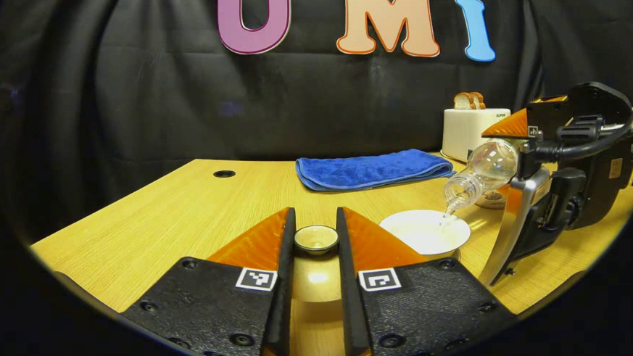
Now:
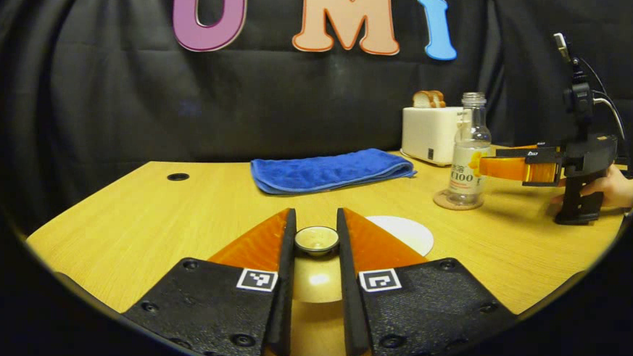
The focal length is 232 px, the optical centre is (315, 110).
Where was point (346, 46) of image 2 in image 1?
[389, 48]
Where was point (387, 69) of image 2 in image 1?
[428, 70]
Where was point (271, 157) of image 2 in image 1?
[316, 156]
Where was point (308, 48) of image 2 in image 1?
[352, 51]
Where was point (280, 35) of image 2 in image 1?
[323, 38]
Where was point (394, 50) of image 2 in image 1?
[435, 52]
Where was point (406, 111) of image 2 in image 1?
[447, 112]
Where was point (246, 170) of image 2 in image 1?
[292, 168]
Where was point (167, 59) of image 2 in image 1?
[213, 62]
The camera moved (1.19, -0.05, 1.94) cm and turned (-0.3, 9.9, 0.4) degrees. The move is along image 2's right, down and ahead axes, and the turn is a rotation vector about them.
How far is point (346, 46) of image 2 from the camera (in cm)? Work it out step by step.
In image 1: (389, 48)
Lens distortion: too large to triangulate
Estimated depth ≈ 61.6 cm
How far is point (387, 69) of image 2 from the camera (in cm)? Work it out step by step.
In image 1: (428, 70)
Lens distortion: too large to triangulate
Estimated depth ≈ 65.0 cm
